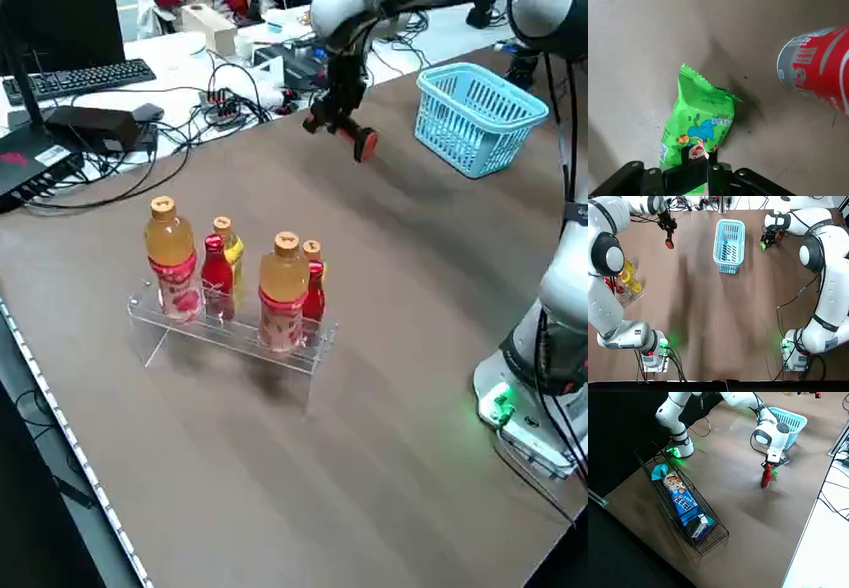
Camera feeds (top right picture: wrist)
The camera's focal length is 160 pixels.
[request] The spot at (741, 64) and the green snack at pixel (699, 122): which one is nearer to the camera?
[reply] green snack at pixel (699, 122)
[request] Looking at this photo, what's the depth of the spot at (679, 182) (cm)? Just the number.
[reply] 8.6
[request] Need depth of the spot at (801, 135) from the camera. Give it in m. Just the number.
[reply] 0.163
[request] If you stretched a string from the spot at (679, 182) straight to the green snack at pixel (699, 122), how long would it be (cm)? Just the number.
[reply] 4.4
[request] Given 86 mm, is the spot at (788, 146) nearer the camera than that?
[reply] nope
